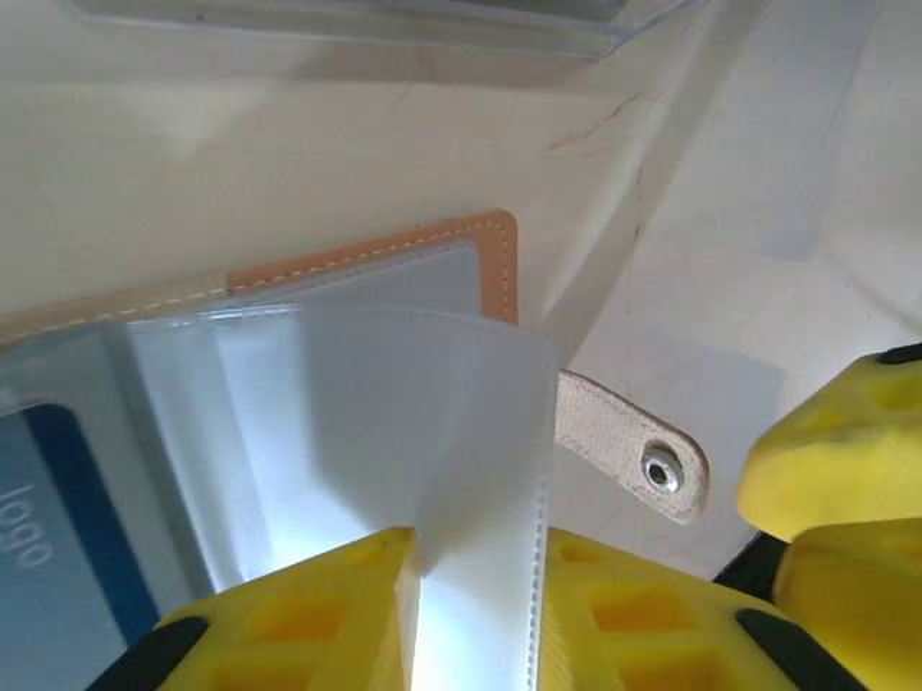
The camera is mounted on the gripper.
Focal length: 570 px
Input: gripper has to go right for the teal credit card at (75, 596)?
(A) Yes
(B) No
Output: B
